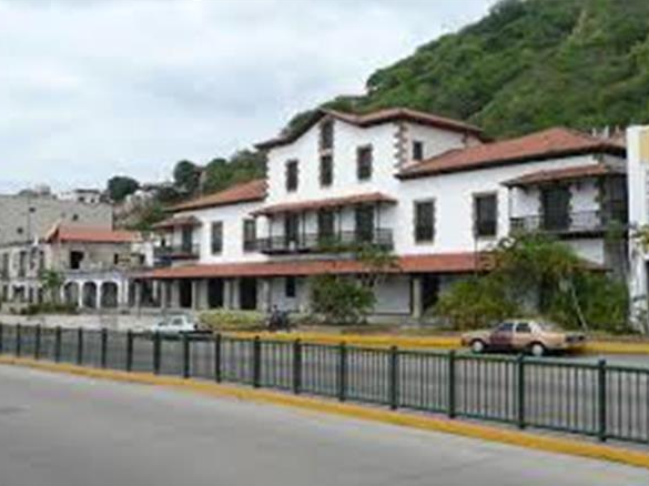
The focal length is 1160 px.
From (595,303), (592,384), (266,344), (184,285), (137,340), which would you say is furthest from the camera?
(184,285)

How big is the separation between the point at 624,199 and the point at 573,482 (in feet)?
113

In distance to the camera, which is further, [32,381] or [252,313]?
[252,313]

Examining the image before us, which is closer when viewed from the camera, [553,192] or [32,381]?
[32,381]

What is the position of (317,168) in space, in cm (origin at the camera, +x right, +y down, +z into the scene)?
(-35, -398, 6163)

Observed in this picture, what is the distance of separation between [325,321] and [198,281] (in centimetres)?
2062

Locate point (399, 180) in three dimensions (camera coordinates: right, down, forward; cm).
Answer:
(364, -303, 5607)

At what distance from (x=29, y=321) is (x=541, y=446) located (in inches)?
2240

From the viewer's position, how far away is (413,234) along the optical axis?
55.4 metres

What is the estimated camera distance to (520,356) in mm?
15904

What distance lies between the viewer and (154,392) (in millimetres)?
23678

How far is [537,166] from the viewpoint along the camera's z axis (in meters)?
48.7

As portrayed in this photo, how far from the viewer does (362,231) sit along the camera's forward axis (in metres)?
57.8

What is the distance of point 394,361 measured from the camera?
18189mm

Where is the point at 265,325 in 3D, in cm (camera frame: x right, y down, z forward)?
(-266, 374, 5255)

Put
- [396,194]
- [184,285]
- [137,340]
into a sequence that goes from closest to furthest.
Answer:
[137,340]
[396,194]
[184,285]

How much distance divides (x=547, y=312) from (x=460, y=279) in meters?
7.53

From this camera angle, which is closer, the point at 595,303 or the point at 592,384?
the point at 592,384

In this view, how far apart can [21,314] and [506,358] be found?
6440cm

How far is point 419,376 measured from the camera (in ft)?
57.9

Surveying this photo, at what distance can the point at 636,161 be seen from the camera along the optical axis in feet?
142

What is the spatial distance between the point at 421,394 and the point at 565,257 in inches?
987

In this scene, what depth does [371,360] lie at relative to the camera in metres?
18.9
